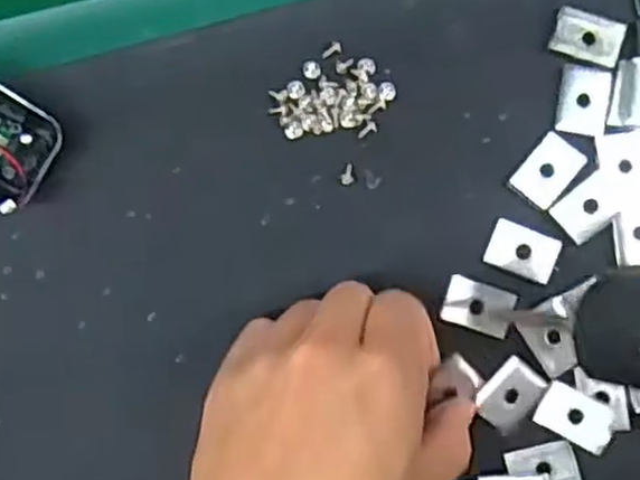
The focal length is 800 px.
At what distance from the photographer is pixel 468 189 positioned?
1.117 ft

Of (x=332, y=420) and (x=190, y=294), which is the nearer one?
(x=332, y=420)

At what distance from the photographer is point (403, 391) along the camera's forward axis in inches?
10.58

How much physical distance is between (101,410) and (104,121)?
12.5 centimetres

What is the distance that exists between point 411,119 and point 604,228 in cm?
9.2

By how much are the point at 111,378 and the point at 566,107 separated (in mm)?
226

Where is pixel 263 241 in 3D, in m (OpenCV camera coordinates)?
(-0.024, 0.000, 0.341)

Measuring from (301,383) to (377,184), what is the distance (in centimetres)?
10.8

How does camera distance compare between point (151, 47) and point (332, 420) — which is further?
point (151, 47)

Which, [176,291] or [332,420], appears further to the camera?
[176,291]

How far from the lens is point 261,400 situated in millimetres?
269

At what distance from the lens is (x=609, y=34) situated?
341mm

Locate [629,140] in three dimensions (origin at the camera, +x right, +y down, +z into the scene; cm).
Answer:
(12.9, -4.2, 33.9)

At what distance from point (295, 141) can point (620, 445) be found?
0.598 ft

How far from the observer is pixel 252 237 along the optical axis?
0.341 m

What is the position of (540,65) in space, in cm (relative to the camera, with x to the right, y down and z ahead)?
(9.4, -7.4, 34.2)

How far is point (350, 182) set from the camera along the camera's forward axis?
1.116ft

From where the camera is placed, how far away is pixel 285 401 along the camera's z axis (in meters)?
0.265

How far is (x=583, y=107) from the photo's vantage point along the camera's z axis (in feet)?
1.117

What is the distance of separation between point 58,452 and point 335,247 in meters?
0.148

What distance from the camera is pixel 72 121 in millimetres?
338
